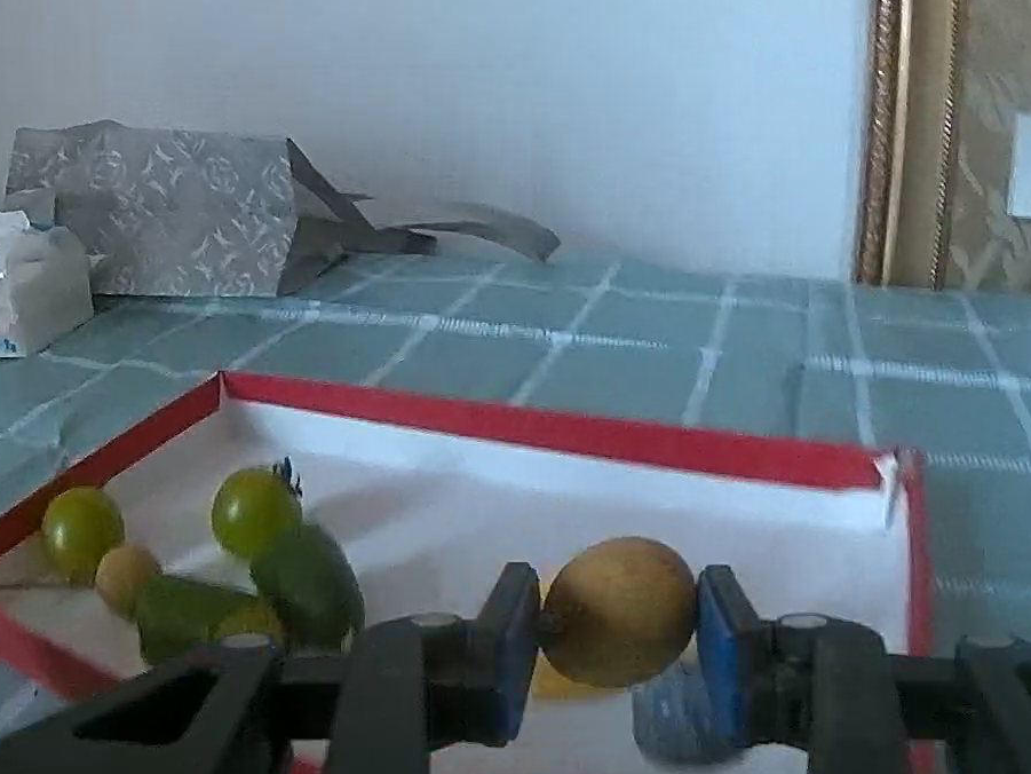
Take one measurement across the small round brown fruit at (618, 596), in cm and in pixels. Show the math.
Physical size ≈ 2.4 cm
Endpoints: (618, 537), (618, 687)
Size in the image = 687 - 537 = 150 px
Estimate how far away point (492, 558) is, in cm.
30.9
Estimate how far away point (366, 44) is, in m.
0.810
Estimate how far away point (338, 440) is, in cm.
37.6
